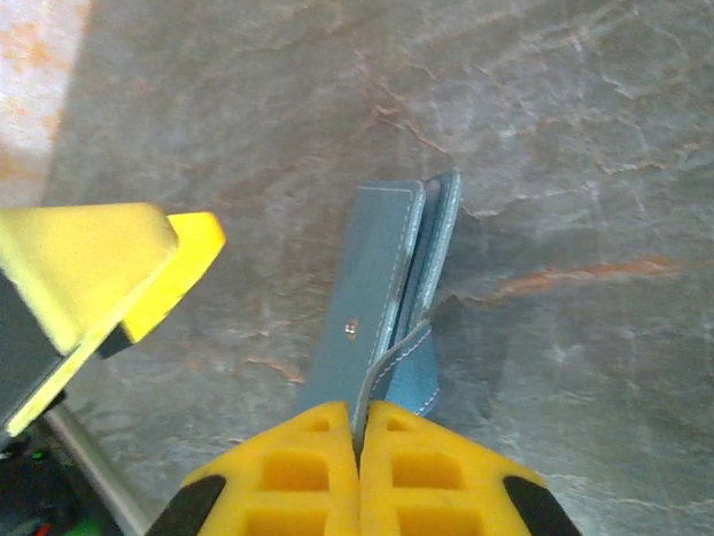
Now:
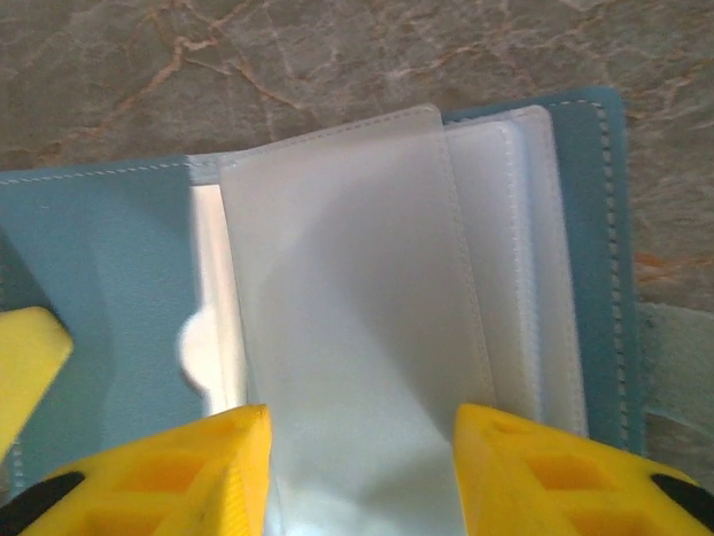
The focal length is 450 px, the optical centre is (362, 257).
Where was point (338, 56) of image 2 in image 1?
[471, 121]
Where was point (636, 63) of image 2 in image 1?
[666, 133]
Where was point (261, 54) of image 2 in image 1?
[424, 117]
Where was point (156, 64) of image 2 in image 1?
[360, 121]
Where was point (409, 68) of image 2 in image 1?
[515, 130]
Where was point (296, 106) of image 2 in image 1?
[443, 150]
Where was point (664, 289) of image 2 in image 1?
[669, 283]
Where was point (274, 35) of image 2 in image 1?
[434, 106]
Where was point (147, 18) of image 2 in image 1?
[358, 93]
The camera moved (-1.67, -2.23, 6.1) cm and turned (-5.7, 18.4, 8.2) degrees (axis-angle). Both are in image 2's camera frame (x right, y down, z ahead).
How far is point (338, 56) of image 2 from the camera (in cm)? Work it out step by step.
In image 1: (471, 121)
Lens distortion: small
With the camera's turn undone = (471, 121) rotated by (5.7, -18.4, -8.2) degrees = (302, 69)
Shift in x = 302 - 338 = -36 px
Pixels from centre = 302 - 362 = -60 px
Depth = (focal length × move right - pixels from centre × move ahead) / shift = (450 × (-1.67) - (-60) × 6.1) / (-36) = (-751.5 - (-366)) / (-36) = -385.5 / (-36) = 10.7 cm
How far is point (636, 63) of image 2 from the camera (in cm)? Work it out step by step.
In image 1: (666, 133)
Lens distortion: small
With the camera's turn undone = (666, 133) rotated by (5.7, -18.4, -8.2) degrees = (474, 75)
Shift in x = 474 - 636 = -162 px
Pixels from centre = 474 - 362 = 112 px
Depth = (focal length × move right - pixels from centre × move ahead) / shift = (450 × (-1.67) - 112 × 6.1) / (-162) = (-751.5 - 683.2) / (-162) = -1434.7 / (-162) = 8.9 cm
